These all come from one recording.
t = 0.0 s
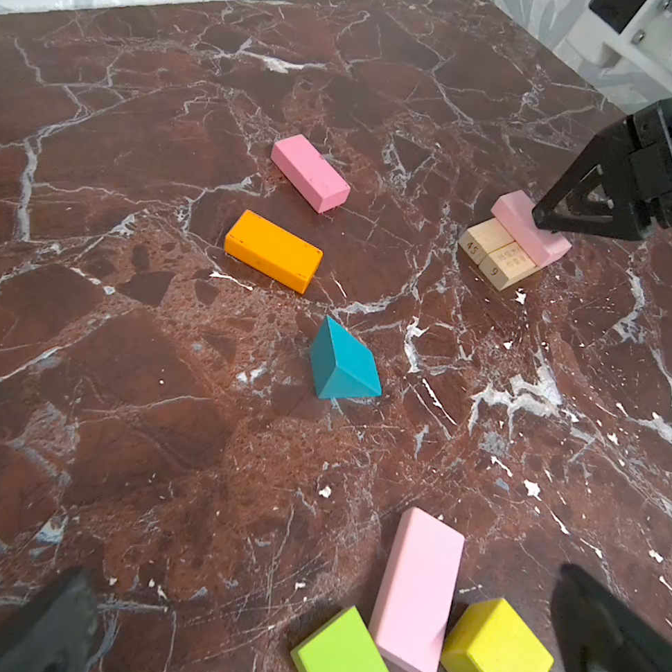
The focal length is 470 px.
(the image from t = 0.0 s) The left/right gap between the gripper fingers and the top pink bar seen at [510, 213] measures 154 mm to the right.
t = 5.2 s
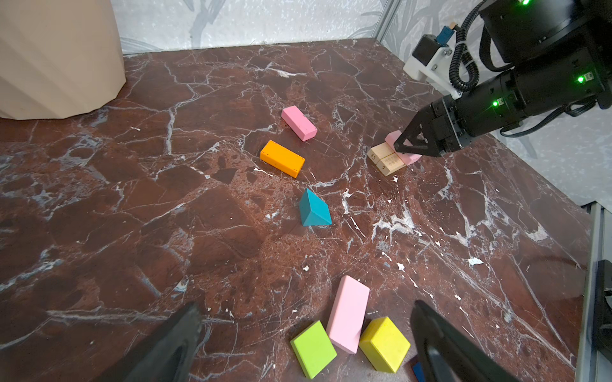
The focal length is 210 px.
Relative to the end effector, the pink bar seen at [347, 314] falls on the right.
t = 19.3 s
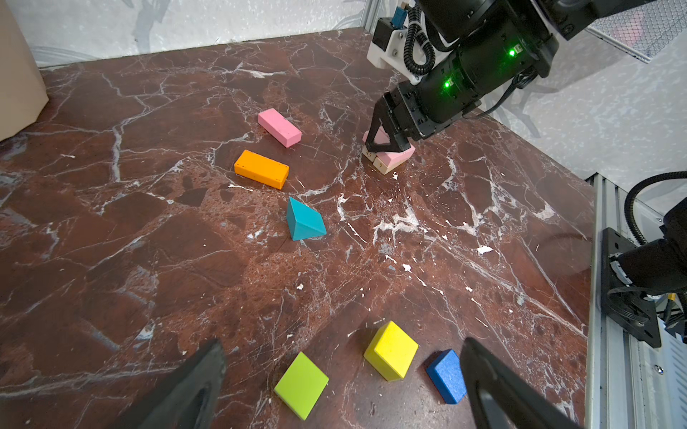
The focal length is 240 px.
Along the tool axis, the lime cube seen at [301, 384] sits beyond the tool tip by 48 mm.
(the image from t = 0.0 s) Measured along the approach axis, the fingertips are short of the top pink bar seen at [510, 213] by 304 mm.
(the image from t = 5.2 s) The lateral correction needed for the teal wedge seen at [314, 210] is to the right.
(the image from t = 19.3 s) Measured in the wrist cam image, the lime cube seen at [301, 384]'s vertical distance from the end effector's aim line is 104 mm down.
